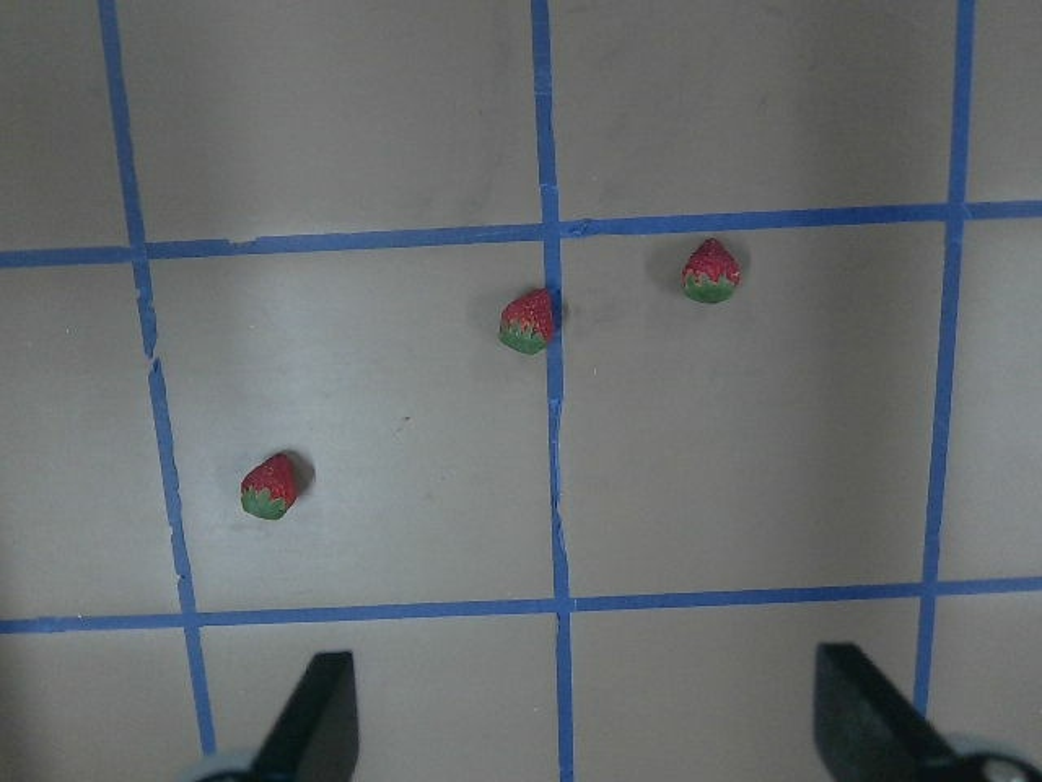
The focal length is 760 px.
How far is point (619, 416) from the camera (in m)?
0.467
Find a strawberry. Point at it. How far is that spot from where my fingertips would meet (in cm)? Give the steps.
Where the fingertips would meet: at (580, 666), depth ~ 16.0 cm
Strawberry: at (269, 489), depth ~ 44.5 cm
Ahead = object depth - fingertip depth = 44.5 - 16.0 = 28.5 cm
Right of the fingertips ~ -16.1 cm
Down from the fingertips ~ -0.1 cm
Total distance = sqrt(ahead**2 + right**2 + down**2) = sqrt(28.5**2 + (-16.1)**2 + (-0.1)**2) = 32.7 cm
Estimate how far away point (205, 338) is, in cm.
45.6
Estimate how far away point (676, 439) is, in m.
0.470
